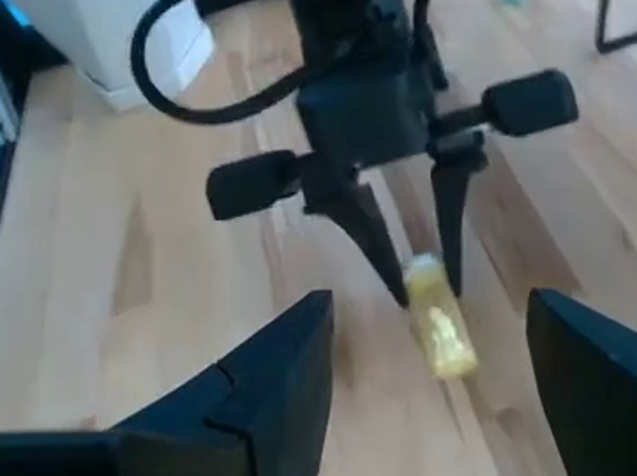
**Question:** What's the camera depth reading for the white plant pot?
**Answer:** ~446 mm.

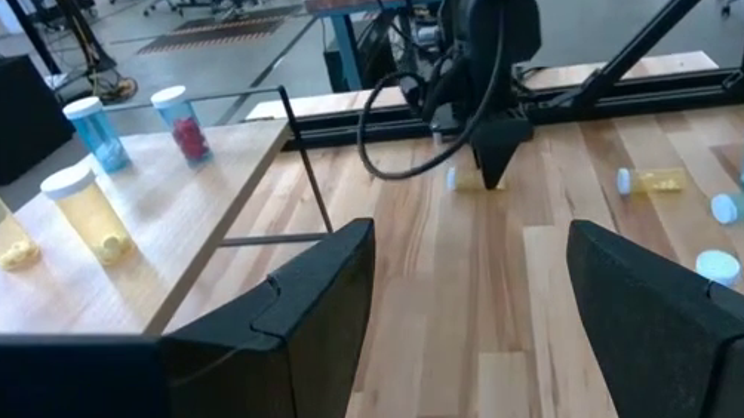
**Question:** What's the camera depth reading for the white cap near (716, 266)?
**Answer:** ~328 mm.

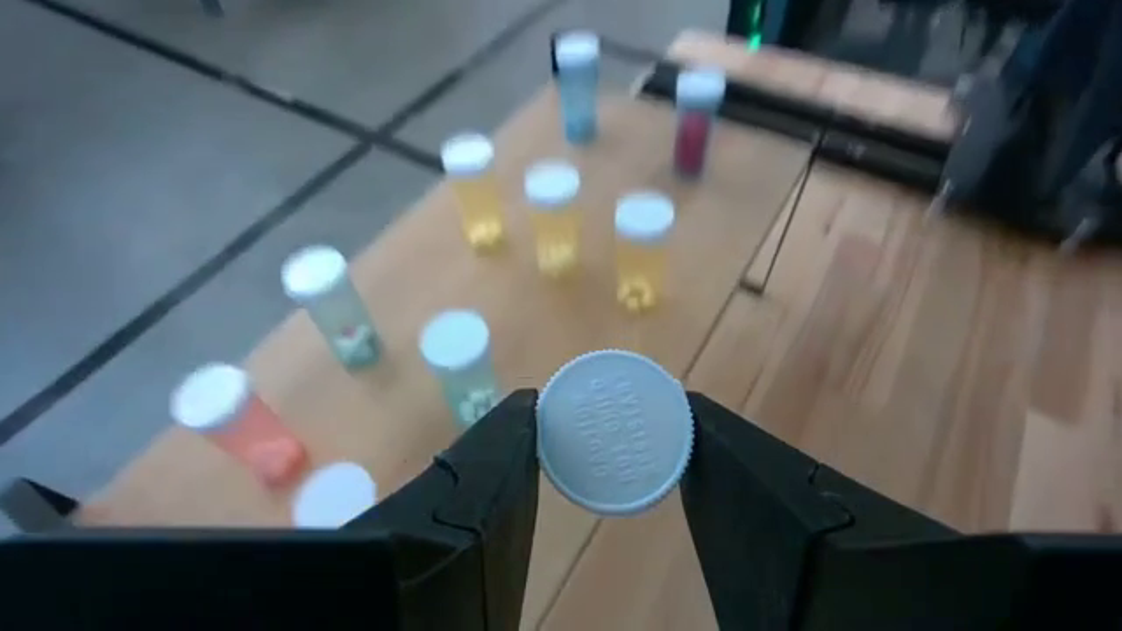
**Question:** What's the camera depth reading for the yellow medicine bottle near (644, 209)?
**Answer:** ~254 mm.

